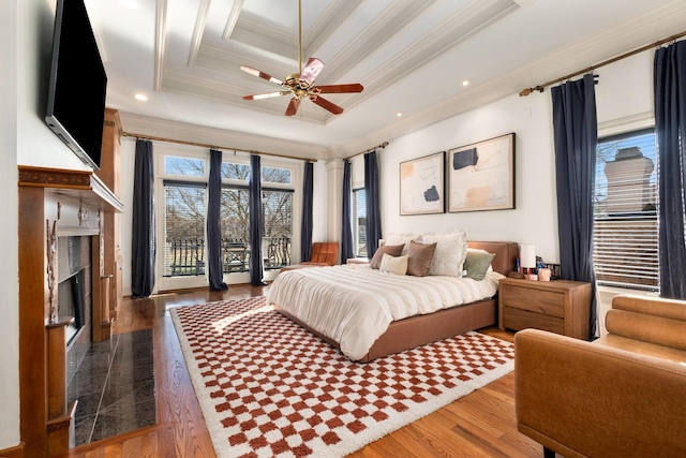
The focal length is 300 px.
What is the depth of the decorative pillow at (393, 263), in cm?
371.9
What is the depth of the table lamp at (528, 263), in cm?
328.7
